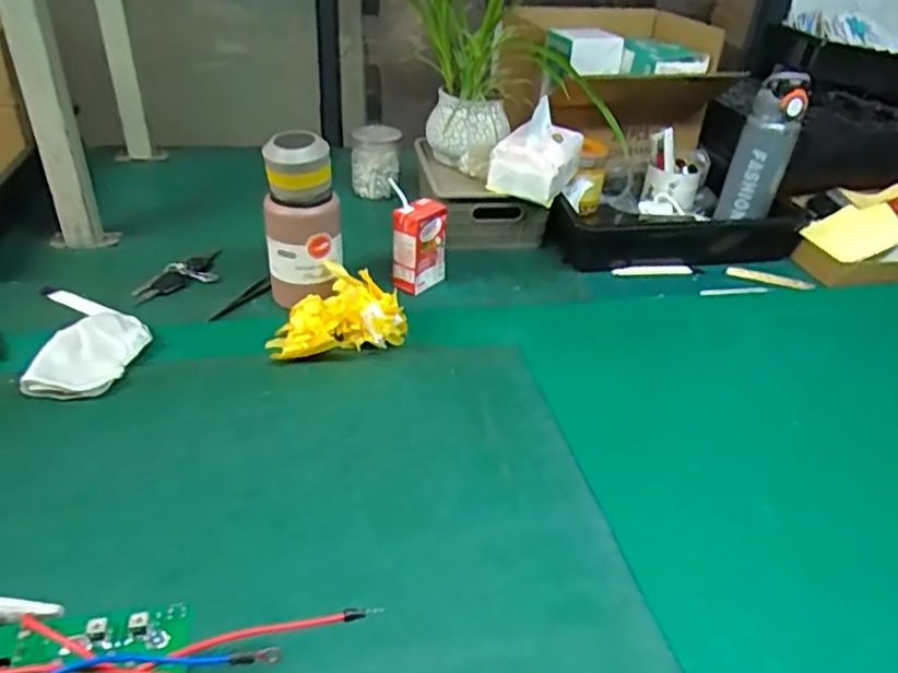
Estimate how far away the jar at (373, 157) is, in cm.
107.7
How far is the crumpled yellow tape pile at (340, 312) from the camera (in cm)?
76.4
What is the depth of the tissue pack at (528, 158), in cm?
93.4
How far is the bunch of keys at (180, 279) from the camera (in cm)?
84.0
